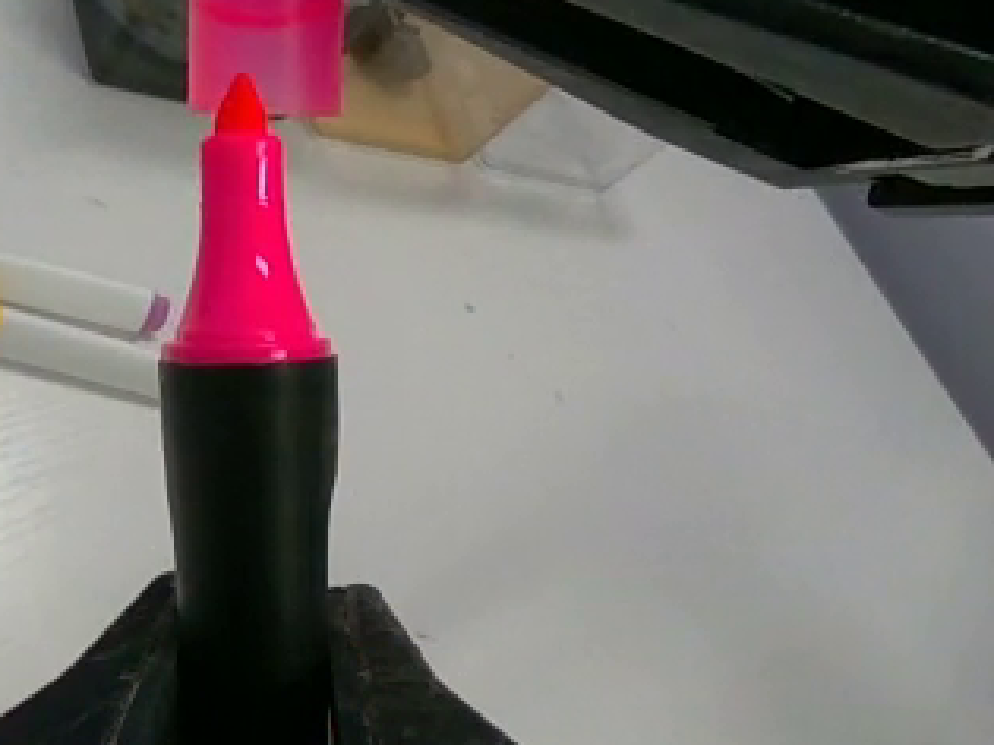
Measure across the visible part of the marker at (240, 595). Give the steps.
Real span ≈ 1.4 cm
Edges: (178, 599), (326, 591)
Apparent span = √((326 - 178)² + (599 - 591)²) = 148 px
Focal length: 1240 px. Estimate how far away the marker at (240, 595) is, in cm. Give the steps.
Depth = focal length · real span / apparent span = 1240 · 1.4 / 148 = 11.7 cm
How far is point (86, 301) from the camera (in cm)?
32.5
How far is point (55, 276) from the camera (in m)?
0.321
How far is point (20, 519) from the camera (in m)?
0.295
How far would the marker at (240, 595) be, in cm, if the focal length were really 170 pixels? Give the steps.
Depth = focal length · real span / apparent span = 170 · 1.4 / 148 = 1.6 cm
